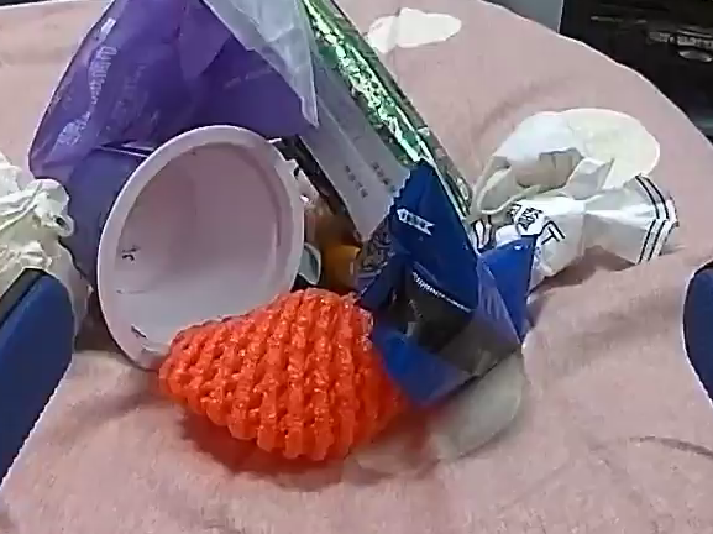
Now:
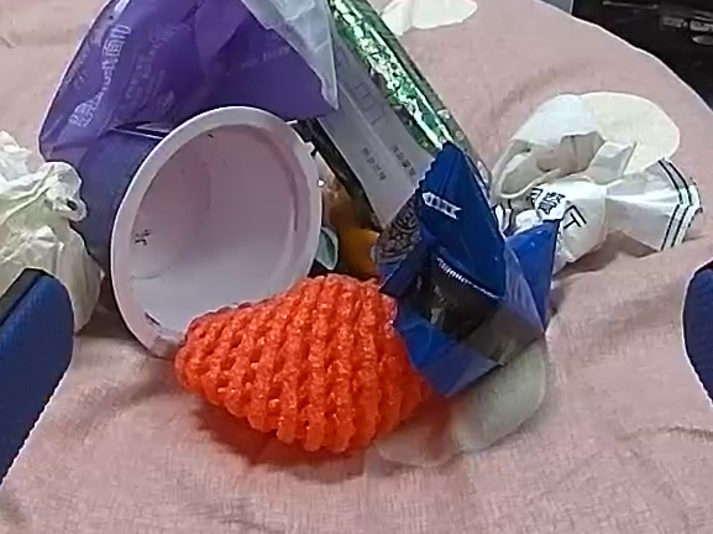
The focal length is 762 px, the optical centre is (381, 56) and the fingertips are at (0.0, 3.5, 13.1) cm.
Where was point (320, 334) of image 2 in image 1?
[299, 346]
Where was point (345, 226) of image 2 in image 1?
[328, 242]
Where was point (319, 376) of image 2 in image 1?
[298, 387]
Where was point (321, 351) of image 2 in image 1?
[300, 363]
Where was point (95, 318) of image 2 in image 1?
[84, 330]
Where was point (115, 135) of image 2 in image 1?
[102, 153]
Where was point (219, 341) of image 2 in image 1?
[202, 353]
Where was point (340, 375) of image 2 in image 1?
[318, 386]
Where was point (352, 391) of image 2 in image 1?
[330, 401]
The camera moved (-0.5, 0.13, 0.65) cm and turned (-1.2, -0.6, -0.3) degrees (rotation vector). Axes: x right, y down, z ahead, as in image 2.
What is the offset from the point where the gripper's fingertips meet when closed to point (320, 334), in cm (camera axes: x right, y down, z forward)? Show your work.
In image 1: (299, 346)
Lens distortion: too large to triangulate
Depth by eye ≈ 19.7 cm
Right of the camera ≈ -1.7 cm
Down from the camera ≈ 7.6 cm
Offset = (right, down, depth) − fingertips = (-1.7, 7.6, 19.7) − (0.0, 3.5, 13.1) = (-1.7, 4.1, 6.6) cm
If I closed now, would that point be between the fingertips? no
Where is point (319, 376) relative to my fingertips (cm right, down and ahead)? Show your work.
In image 1: (298, 387)
Lens distortion: too large to triangulate
Depth by eye ≈ 18.9 cm
Right of the camera ≈ -1.7 cm
Down from the camera ≈ 8.5 cm
Offset = (right, down, depth) − fingertips = (-1.7, 8.5, 18.9) − (0.0, 3.5, 13.1) = (-1.7, 5.0, 5.8) cm
If I closed now, would that point be between the fingertips? no
